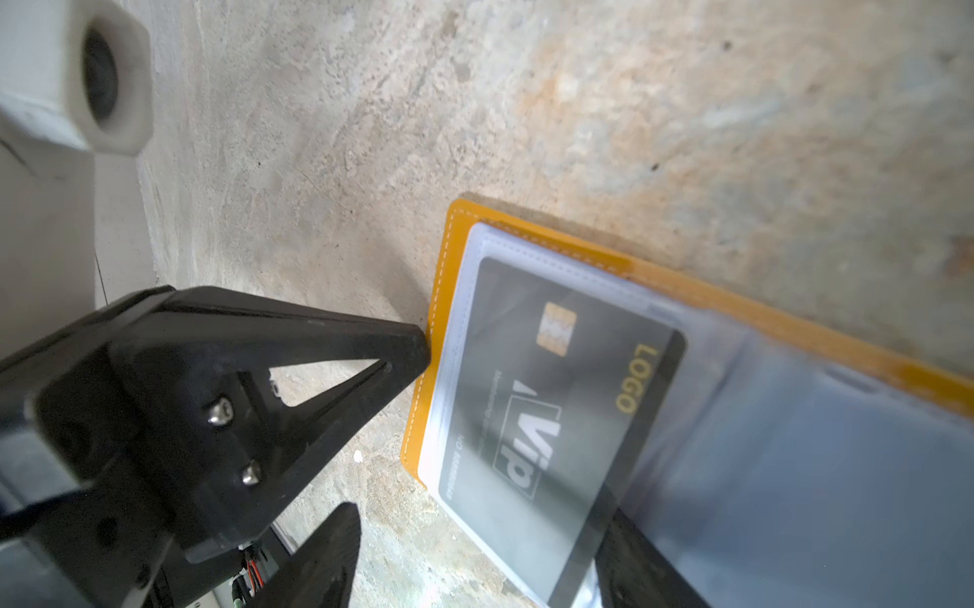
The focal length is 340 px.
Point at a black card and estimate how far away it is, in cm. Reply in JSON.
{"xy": [569, 364], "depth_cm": 9.1}
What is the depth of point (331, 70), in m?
0.142
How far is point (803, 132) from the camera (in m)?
0.061
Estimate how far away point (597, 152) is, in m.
0.083
